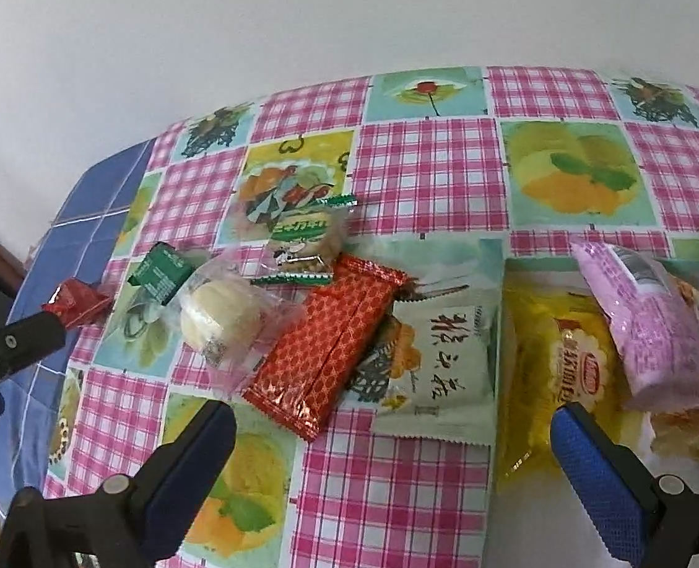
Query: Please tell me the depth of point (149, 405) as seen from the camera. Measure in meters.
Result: Roughly 0.265 m from the viewpoint.
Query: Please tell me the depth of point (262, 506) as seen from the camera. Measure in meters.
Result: Roughly 0.203 m from the viewpoint.
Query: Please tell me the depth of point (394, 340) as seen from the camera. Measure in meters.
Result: Roughly 0.236 m from the viewpoint.
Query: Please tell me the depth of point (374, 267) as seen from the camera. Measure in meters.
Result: Roughly 0.256 m from the viewpoint.
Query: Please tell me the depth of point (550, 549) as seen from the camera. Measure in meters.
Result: Roughly 0.141 m from the viewpoint.
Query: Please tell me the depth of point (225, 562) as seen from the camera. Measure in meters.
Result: Roughly 0.187 m from the viewpoint.
